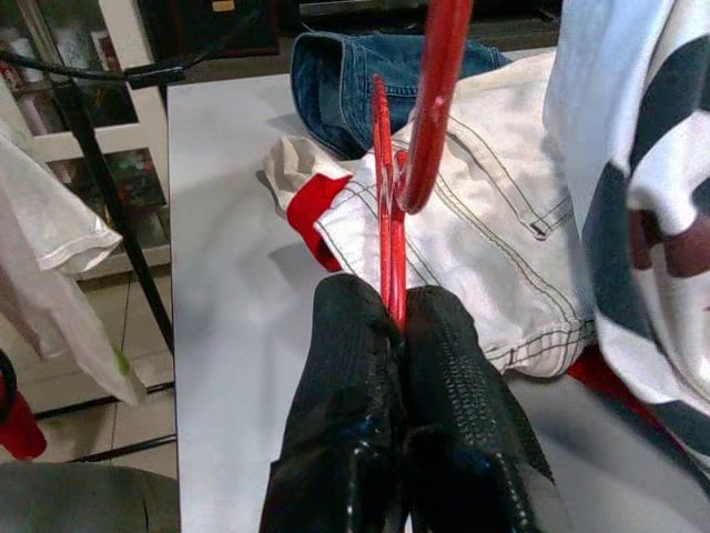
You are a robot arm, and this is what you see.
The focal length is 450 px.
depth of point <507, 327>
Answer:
18.9 centimetres
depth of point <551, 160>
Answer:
23.2 centimetres
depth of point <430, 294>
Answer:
8.2 centimetres
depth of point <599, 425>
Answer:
21.6 centimetres
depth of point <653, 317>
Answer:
14.7 centimetres
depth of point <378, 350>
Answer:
6.7 centimetres
